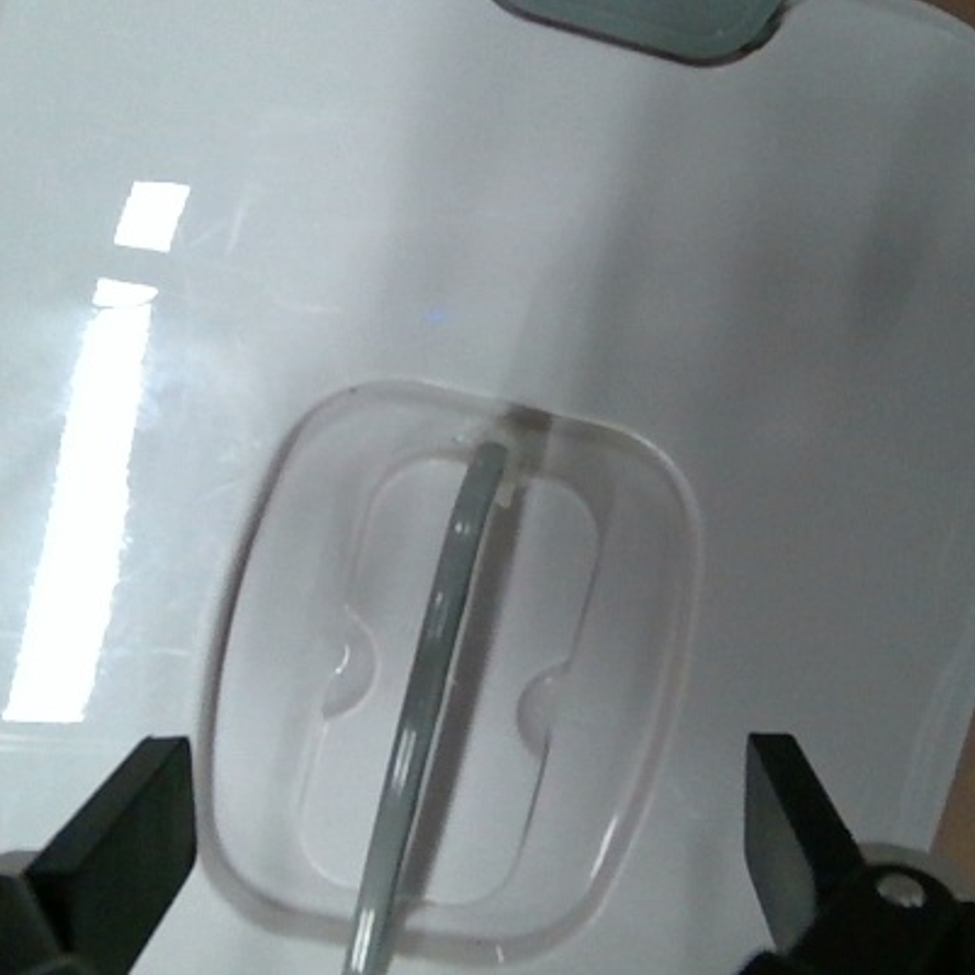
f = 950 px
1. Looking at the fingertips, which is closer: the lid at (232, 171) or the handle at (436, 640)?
the handle
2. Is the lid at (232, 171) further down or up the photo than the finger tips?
up
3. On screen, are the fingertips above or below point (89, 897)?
above
